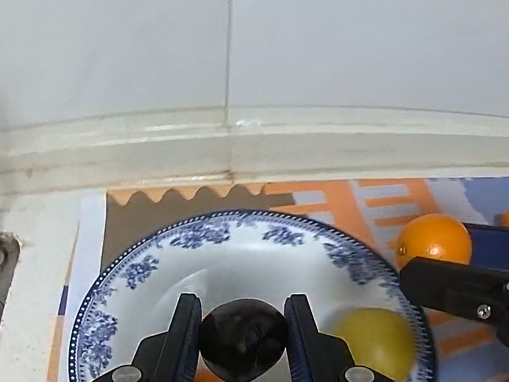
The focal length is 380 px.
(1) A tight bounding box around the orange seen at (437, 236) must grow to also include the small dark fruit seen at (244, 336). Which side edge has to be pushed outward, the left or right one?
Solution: left
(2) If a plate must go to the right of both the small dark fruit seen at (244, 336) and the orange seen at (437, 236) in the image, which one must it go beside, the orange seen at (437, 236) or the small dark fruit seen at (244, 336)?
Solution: the orange
